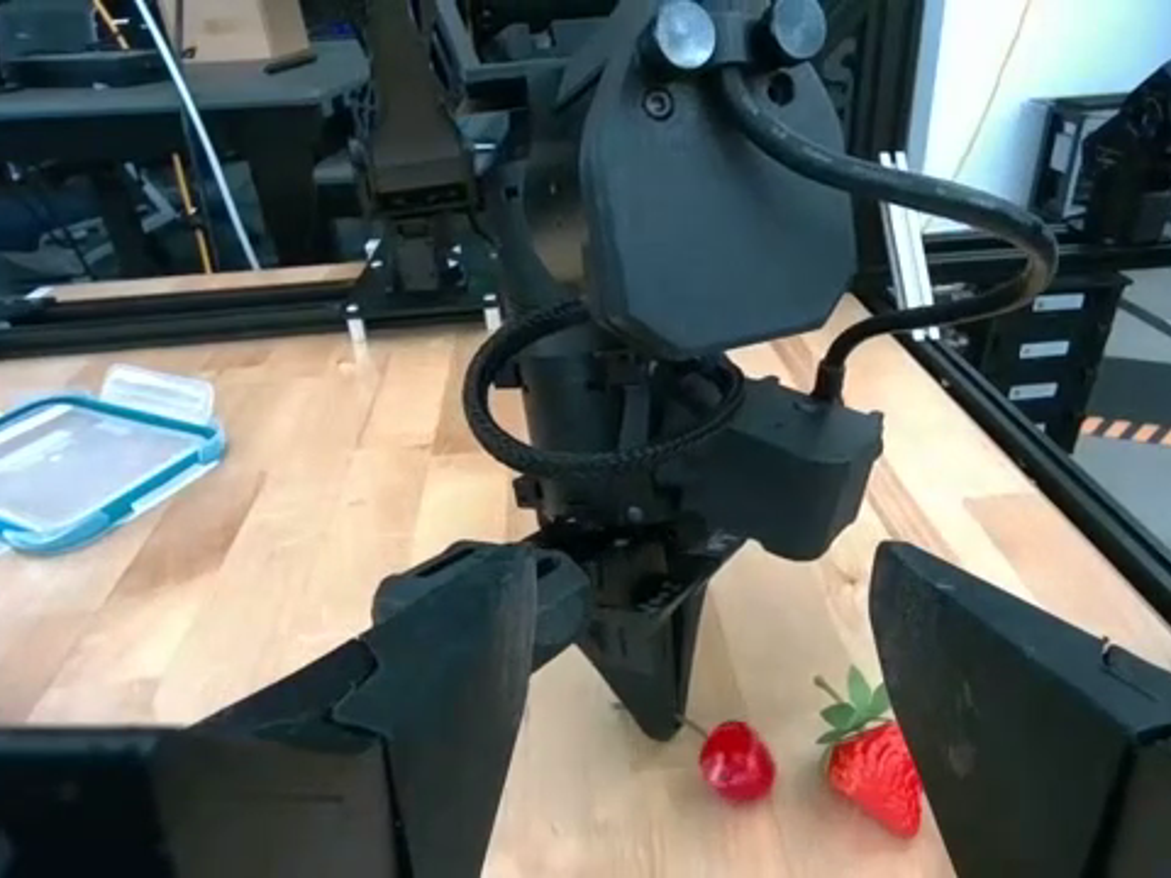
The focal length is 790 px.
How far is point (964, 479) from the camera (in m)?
0.43
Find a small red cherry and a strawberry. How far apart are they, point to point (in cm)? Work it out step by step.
Small red cherry: pixel (735, 754), depth ≈ 26.7 cm
Strawberry: pixel (869, 769), depth ≈ 25.1 cm
Gap across the image ≈ 4.1 cm
Depth gap = 26.7 - 25.1 = 1.6 cm
Total distance = sqrt(gap across the image^2 + depth gap^2) = sqrt(4.1^2 + 1.6^2) = 4.4 cm
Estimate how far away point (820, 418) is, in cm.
24.0
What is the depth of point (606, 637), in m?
0.26
